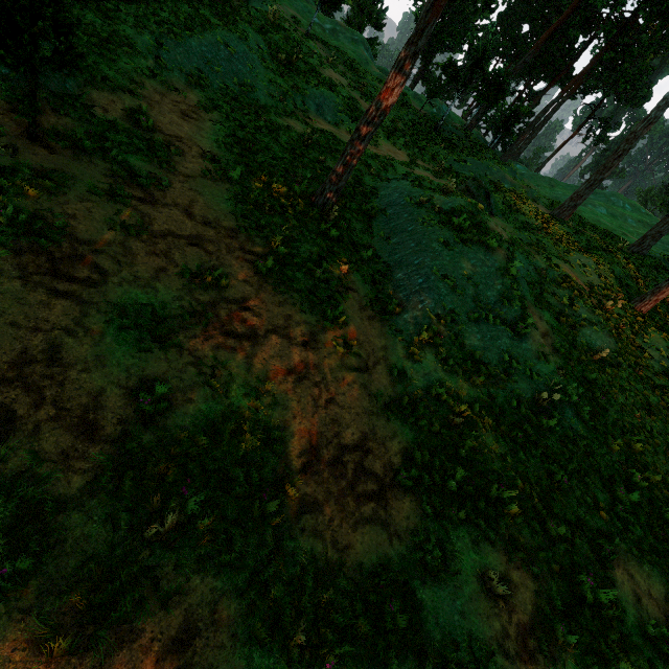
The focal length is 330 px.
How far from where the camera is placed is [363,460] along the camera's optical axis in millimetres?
6930

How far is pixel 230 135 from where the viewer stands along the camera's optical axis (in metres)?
12.4

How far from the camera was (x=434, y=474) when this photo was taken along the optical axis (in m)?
7.32

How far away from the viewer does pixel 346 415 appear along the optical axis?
24.4ft

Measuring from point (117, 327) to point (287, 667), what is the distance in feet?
18.4

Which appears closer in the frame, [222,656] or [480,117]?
[222,656]

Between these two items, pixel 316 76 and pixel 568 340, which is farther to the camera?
pixel 316 76

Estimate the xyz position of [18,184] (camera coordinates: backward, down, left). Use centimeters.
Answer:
(-638, -286, 603)

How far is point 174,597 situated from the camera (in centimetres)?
410

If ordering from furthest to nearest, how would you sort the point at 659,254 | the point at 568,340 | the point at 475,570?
the point at 659,254
the point at 568,340
the point at 475,570

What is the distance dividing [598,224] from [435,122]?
17.8m

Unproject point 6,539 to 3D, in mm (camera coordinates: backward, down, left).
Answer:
(-3594, 2207, 3521)

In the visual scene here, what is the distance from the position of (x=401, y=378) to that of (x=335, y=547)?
15.0 ft

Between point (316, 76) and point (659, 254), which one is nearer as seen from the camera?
point (316, 76)

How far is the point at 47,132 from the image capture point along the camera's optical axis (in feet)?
25.0

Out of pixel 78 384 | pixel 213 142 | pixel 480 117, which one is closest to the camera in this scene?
pixel 78 384

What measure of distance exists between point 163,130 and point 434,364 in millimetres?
11007

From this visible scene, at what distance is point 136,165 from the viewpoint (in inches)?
341

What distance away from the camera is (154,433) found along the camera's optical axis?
5.14 metres

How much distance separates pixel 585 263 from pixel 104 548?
22.4 meters

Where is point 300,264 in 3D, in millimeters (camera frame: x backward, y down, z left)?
(-9891, -2055, 1005)

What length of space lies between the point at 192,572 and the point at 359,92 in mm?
29523

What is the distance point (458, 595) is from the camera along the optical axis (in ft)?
19.1
